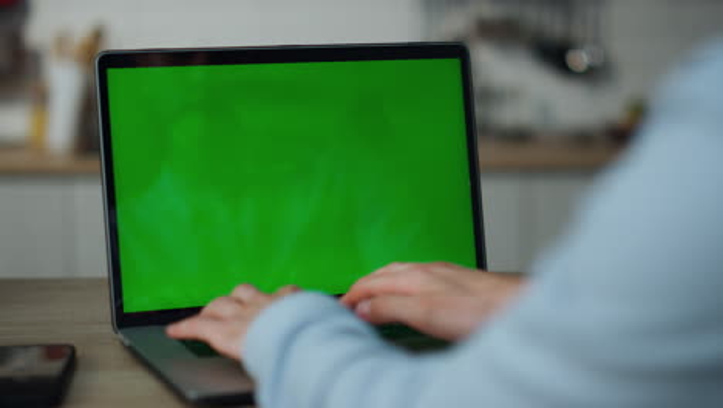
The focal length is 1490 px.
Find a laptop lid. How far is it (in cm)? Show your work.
Location: (281, 170)
Endpoints: (105, 192), (473, 142)
Span in the image = √((473 − 105)² + (192 − 142)²) = 371 px
True span ≈ 33.0 cm
Depth = focal length × true span ÷ span in the image = 1490 × 33.0 ÷ 371 = 132.5 cm
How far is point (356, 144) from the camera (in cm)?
134.0
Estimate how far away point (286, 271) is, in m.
1.32
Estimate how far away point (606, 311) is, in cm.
78.9
